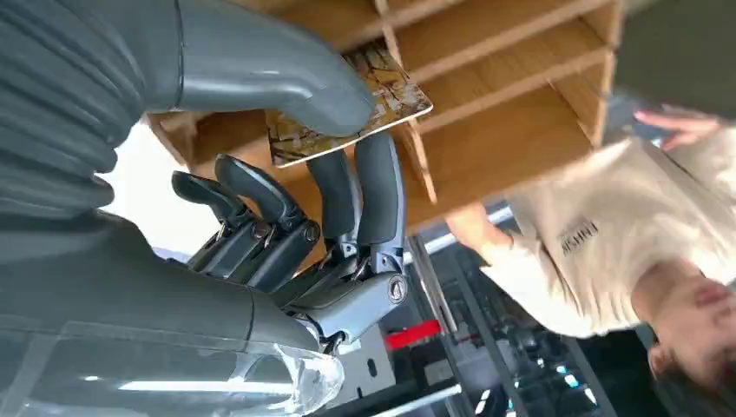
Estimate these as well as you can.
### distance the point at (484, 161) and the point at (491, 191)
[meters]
0.023 m

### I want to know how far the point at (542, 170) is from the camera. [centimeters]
24.5 cm

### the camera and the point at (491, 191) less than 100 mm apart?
nope

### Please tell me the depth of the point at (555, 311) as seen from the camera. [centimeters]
73.3 cm

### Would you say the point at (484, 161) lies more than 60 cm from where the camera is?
nope

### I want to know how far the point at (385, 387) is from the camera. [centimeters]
96.7 cm

